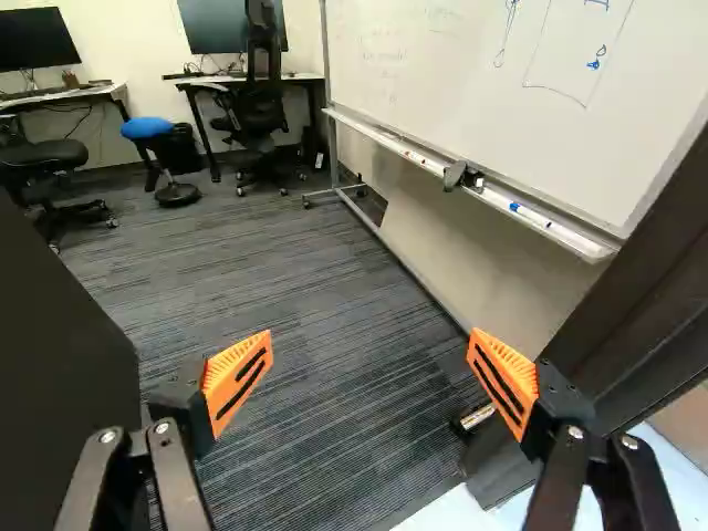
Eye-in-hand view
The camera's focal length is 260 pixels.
Prompt: Is the point at (405, 450) nearer to the camera than the point at (382, 180), or the other way round?
Response: the point at (405, 450)

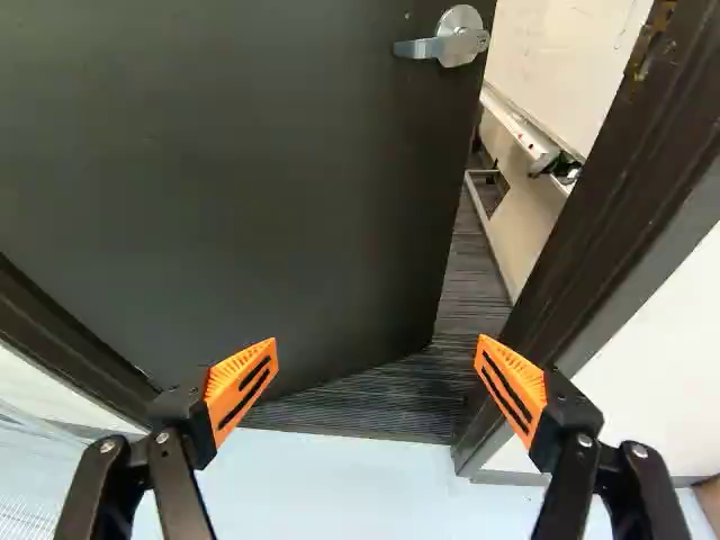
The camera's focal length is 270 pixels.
Prompt: Is the point at (123, 368) nearer to the camera than the point at (350, 406), or the other way round?
Response: the point at (123, 368)

